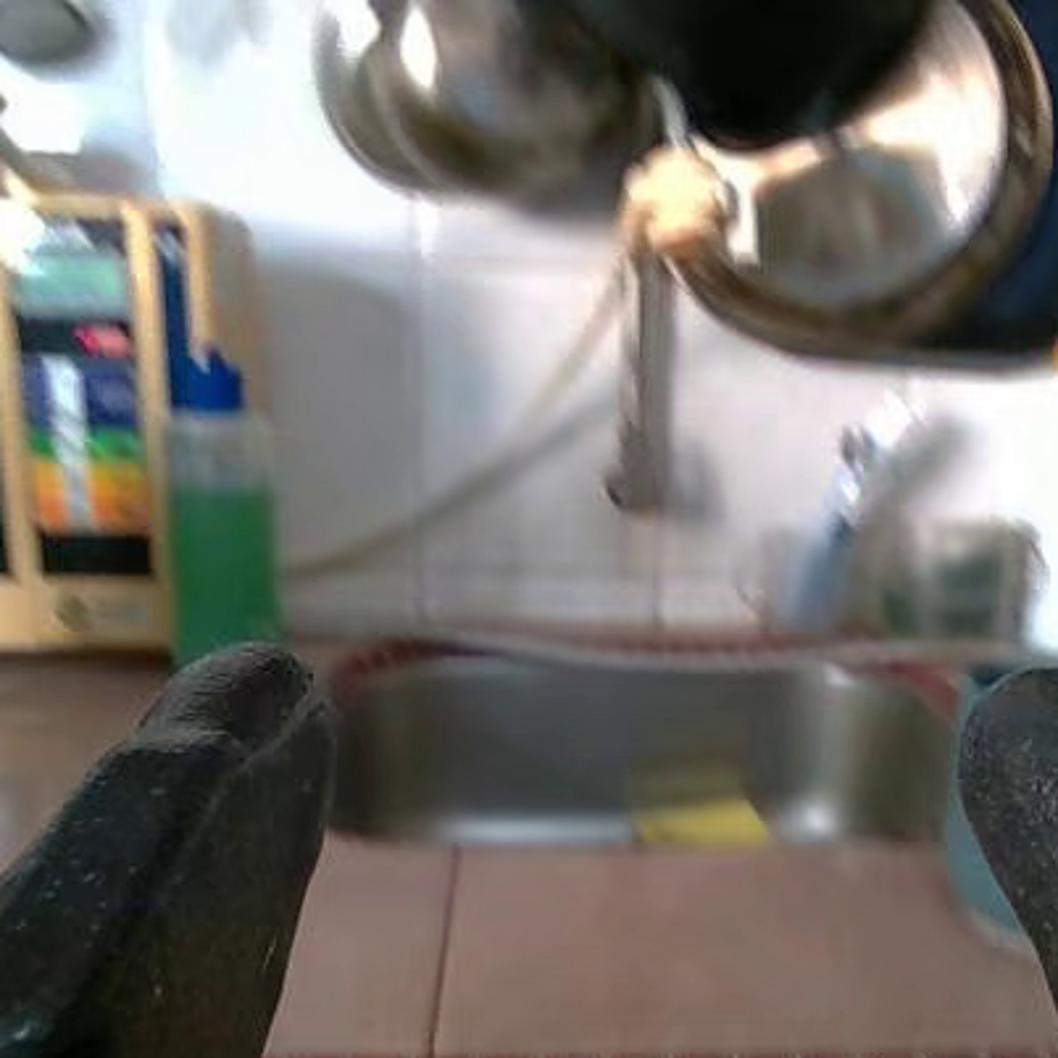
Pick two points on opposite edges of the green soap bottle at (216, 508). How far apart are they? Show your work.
Actual size ≈ 5.2 cm
Endpoints: (171, 510), (271, 506)
Size in pixels = sqrt((271 - 171)^2 + (510 - 506)^2) = 100 px
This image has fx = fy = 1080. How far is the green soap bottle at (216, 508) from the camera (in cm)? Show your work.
Distance from the camera = focal length * actual size / size in pixels = 1080 * 5.2 / 100 = 56.2 cm
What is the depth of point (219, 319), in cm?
64.4
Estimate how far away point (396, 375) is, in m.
0.80
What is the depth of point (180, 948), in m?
0.07
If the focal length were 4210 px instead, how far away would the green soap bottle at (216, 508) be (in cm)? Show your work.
Distance from the camera = focal length * actual size / size in pixels = 4210 * 5.2 / 100 = 218.9 cm
